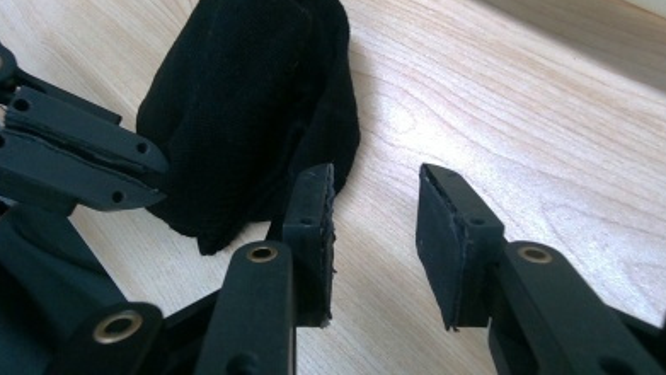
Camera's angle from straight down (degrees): 21
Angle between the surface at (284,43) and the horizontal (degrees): 40
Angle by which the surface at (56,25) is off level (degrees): 0
